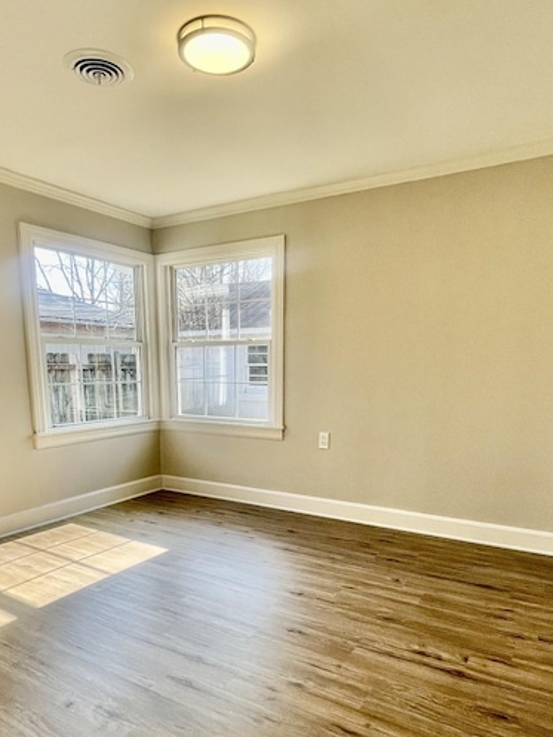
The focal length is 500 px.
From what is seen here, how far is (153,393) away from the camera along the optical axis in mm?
4791

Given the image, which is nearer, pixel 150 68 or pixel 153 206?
pixel 150 68

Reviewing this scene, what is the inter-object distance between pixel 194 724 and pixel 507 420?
2657 mm

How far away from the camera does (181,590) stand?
2547 mm

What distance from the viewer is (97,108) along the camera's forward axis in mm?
2739

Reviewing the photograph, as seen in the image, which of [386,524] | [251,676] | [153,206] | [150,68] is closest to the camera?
[251,676]

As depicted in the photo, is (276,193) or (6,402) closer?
(6,402)

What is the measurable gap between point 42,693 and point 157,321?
11.7ft

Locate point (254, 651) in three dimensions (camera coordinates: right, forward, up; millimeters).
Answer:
(-97, 1998, -1238)

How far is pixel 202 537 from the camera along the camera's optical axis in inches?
135

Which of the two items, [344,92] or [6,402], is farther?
[6,402]

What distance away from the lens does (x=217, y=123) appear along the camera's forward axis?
2947mm

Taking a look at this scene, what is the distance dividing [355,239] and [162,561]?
263cm

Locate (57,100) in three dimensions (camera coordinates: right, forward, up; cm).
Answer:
(-108, 264, 125)

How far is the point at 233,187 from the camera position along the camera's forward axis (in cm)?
402

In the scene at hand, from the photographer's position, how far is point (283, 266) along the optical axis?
4.18 metres

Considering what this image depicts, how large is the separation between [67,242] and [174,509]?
2.28m

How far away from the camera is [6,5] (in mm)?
1987

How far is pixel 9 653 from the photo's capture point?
6.25 ft

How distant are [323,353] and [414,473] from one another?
1130mm

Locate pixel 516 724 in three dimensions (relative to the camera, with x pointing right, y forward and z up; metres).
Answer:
(0.84, 1.62, -1.25)

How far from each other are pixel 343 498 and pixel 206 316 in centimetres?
202

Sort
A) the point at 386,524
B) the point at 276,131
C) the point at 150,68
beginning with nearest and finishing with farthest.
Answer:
the point at 150,68
the point at 276,131
the point at 386,524
